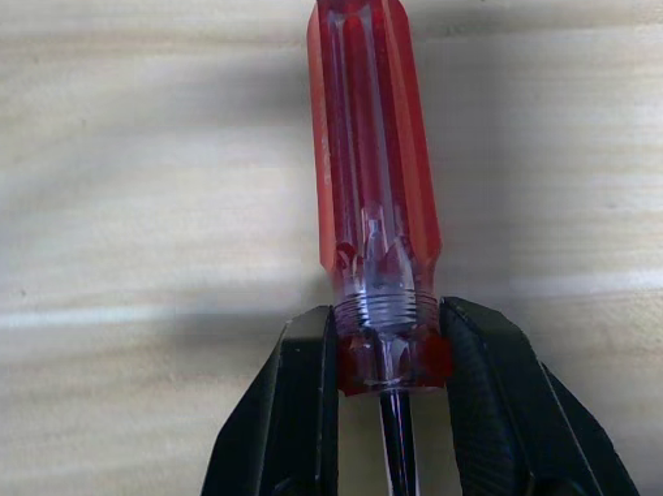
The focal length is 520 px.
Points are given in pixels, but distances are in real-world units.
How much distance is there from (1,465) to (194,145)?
0.263 feet

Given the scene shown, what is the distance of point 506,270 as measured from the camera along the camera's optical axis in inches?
4.34

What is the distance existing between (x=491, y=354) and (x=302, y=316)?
1.34 inches

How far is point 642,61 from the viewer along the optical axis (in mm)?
127

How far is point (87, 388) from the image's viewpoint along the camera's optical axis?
0.106 meters

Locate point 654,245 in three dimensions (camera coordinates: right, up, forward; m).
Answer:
(0.071, 0.001, 0.110)

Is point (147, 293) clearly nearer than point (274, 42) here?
Yes

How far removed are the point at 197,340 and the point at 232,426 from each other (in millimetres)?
45

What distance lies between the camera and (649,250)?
4.34 inches

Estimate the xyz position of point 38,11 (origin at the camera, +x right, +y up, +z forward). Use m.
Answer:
(-0.080, 0.065, 0.144)

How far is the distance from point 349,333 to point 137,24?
0.106 m

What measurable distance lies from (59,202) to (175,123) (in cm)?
3.3

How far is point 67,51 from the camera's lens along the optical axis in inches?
5.44

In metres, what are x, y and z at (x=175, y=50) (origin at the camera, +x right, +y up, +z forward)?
(-0.040, 0.051, 0.135)

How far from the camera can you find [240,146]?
12.4 cm

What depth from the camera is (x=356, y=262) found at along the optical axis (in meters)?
0.093

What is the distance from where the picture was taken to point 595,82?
0.413 feet

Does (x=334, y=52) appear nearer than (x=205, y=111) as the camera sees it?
Yes

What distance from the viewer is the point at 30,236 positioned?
4.68 inches

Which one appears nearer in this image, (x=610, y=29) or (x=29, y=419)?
(x=29, y=419)

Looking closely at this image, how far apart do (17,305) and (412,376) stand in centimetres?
8.8
